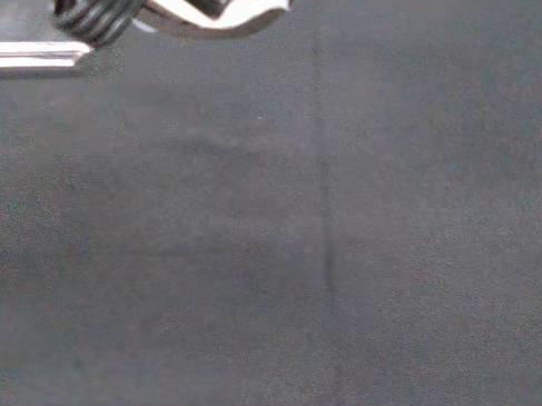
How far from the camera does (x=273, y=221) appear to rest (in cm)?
27.6

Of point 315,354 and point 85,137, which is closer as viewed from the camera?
point 315,354

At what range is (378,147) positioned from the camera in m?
0.30

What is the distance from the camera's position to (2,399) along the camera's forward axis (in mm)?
237

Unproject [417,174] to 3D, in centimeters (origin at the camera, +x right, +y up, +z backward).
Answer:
(6.3, 1.3, -29.0)

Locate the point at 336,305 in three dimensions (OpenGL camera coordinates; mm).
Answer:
(25, -39, -256)

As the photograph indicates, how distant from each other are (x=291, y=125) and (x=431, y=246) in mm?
84

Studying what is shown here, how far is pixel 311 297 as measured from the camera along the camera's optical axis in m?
0.26

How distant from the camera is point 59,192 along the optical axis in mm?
284

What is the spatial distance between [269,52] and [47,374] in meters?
0.18

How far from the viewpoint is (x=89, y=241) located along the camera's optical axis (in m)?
0.27

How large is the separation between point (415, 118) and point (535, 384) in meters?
0.13

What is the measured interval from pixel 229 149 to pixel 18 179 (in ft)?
0.29

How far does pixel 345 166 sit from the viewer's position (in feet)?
0.96

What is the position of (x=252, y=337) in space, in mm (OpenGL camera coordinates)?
(-7, -49, -249)

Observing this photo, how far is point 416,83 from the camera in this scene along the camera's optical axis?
31.9cm

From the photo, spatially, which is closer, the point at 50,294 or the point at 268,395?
the point at 268,395

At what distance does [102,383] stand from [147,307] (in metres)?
0.03

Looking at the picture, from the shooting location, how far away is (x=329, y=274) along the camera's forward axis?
0.863ft

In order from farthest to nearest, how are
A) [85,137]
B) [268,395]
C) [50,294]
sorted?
[85,137] > [50,294] > [268,395]

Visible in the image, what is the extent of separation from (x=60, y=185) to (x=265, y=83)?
0.335ft

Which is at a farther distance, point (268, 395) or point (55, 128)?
point (55, 128)

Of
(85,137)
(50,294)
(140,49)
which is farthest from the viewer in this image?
(140,49)
